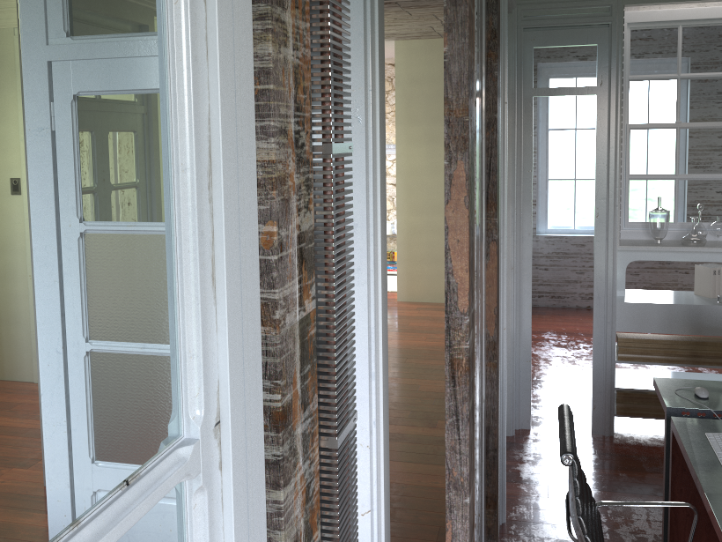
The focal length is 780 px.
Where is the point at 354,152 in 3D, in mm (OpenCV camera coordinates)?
(-21, -374, 2451)

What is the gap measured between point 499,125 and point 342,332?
260cm

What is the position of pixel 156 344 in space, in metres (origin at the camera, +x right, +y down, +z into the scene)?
(-0.18, 0.06, 0.69)

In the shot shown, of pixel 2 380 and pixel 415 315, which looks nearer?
pixel 2 380

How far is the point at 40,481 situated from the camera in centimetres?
54

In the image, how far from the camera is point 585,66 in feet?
15.6

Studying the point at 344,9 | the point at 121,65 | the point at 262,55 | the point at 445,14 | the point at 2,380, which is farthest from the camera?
the point at 445,14

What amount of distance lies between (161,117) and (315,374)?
1.54ft

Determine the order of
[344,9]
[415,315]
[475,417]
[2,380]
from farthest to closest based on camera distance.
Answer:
[415,315] → [475,417] → [344,9] → [2,380]

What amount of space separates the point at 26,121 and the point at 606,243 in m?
4.68

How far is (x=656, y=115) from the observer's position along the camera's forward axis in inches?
197

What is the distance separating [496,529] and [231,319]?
314cm

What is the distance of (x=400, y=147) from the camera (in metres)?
8.83

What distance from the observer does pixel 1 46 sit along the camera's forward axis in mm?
476

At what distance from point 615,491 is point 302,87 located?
3884 mm

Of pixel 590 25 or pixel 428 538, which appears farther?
pixel 590 25

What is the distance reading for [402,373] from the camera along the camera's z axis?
6.39m

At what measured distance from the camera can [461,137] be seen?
211cm

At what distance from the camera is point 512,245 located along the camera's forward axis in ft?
15.9

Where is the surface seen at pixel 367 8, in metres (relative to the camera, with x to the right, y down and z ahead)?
(0.02, -0.82, 2.38)

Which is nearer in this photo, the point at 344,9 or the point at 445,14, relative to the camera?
the point at 344,9

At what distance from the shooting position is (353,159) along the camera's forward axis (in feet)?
8.05

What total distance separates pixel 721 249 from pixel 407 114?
4644 mm
